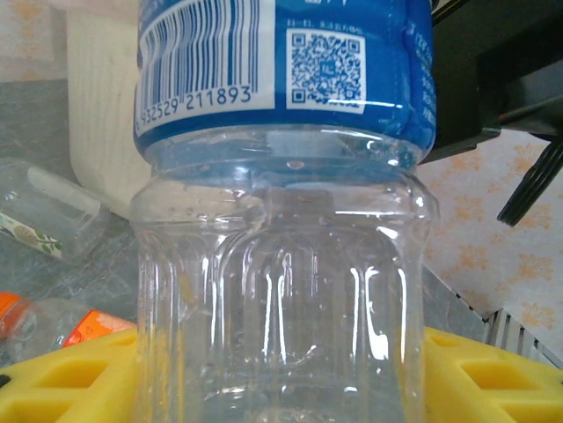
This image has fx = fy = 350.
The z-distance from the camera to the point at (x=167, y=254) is 67mm.
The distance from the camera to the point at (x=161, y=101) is 70mm.
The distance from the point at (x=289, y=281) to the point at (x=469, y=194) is 630mm.
